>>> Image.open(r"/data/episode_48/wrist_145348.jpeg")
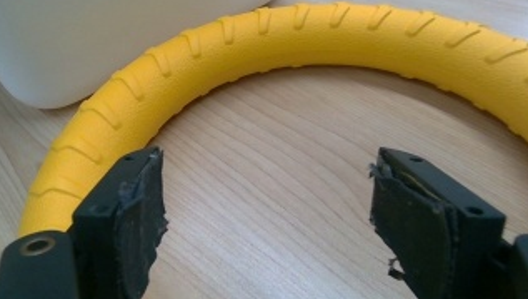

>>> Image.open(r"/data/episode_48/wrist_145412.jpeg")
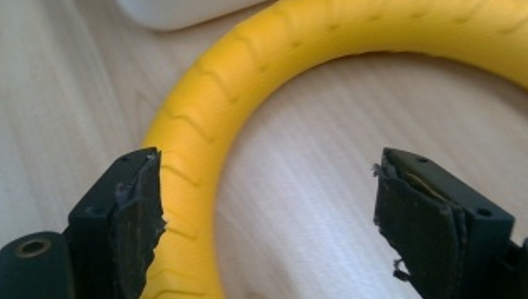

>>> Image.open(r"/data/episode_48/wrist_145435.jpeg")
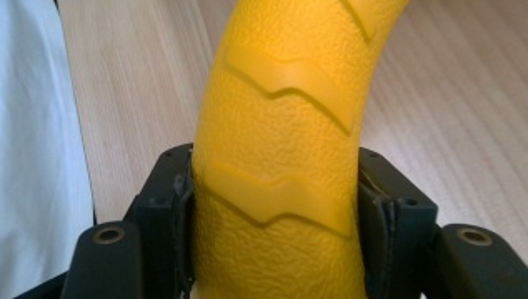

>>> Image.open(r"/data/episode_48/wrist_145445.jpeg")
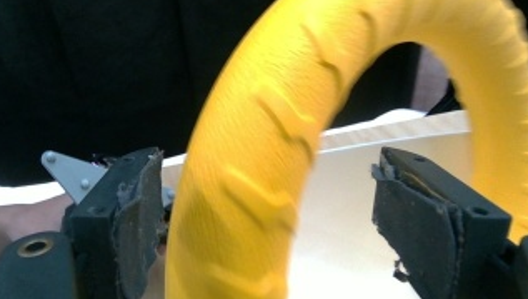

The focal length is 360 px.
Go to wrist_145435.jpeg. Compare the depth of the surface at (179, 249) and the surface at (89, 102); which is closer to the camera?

The surface at (179, 249)

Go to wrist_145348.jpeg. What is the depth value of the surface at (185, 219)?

18.6 centimetres

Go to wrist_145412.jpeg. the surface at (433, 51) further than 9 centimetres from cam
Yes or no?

Yes

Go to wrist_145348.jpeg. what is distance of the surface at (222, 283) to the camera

16.4 centimetres

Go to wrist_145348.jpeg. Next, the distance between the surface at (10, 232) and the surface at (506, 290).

21.3 centimetres

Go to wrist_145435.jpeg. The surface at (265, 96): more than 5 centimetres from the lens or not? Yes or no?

Yes

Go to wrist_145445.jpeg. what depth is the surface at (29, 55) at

104.5 centimetres

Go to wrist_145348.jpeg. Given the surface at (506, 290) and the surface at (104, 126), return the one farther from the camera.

The surface at (104, 126)

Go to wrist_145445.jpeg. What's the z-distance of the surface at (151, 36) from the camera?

111.4 centimetres

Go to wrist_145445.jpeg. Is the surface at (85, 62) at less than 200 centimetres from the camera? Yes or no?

Yes

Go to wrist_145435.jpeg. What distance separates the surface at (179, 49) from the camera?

21.2 centimetres

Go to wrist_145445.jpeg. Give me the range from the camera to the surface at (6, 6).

95.9 centimetres

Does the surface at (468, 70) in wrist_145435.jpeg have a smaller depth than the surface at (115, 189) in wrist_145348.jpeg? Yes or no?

No

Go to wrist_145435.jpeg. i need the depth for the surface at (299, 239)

7.2 centimetres

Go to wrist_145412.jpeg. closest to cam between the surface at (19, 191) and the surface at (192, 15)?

The surface at (19, 191)

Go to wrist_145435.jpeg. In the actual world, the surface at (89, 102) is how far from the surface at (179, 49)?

6.2 centimetres

